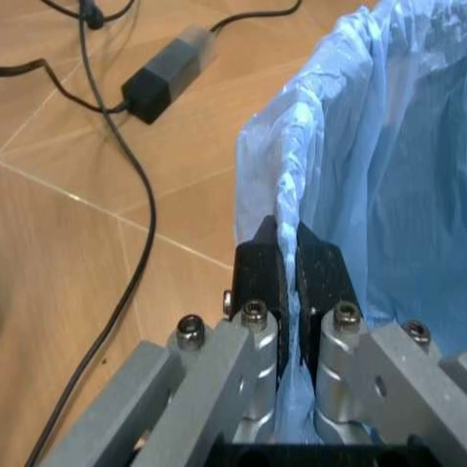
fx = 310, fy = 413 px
Query: Where in the image do you see a black power brick, and how far from the camera (in cm)?
Result: 169,73, 47.7 cm
